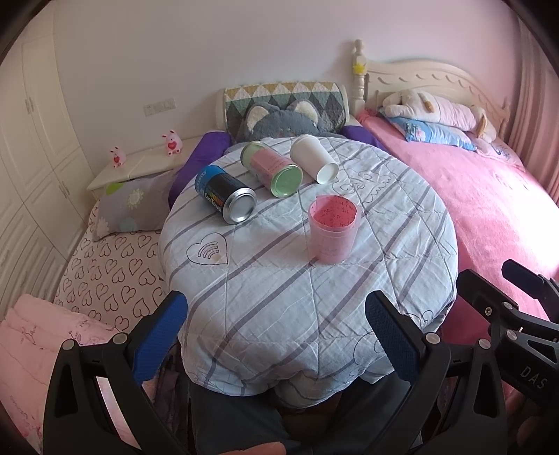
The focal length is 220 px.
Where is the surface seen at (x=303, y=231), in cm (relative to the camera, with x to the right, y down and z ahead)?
(4.3, 0.2, 31.9)

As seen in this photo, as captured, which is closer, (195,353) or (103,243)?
(195,353)

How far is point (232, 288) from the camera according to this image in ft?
0.849

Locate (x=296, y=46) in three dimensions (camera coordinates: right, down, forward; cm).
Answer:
(12.3, -106.4, 90.3)

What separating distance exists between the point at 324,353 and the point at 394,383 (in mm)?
236

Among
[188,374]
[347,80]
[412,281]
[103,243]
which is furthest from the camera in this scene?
[347,80]

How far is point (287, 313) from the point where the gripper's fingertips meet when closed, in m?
0.118

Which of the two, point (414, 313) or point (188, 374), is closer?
point (414, 313)

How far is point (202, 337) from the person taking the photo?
245 mm

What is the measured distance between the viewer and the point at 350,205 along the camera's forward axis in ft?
0.845

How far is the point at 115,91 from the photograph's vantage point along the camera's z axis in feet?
3.186

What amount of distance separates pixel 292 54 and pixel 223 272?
127.8 centimetres

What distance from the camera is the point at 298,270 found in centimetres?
27.2

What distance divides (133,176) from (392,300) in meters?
1.394

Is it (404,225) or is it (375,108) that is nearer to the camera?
(404,225)

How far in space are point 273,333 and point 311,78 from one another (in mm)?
1336

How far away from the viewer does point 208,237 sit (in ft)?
1.062

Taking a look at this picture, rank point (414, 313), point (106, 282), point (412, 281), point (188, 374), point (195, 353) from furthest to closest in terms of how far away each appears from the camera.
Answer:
1. point (106, 282)
2. point (188, 374)
3. point (195, 353)
4. point (412, 281)
5. point (414, 313)

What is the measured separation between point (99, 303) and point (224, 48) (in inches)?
58.66

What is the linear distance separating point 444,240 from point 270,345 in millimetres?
314

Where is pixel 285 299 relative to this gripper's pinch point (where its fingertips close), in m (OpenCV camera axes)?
(0.013, 0.046, 0.114)

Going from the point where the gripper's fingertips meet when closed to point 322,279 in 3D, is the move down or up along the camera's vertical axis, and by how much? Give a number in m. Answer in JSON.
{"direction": "down", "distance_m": 0.026}

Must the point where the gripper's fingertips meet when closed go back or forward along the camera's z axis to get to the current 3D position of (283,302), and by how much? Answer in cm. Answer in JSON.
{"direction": "forward", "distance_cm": 11.0}

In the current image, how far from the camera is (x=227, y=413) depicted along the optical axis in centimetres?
27.7

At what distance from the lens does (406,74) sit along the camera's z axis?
90.6cm

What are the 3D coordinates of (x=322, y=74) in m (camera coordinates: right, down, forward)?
(0.289, -0.938, 1.023)

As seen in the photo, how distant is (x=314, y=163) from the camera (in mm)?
383
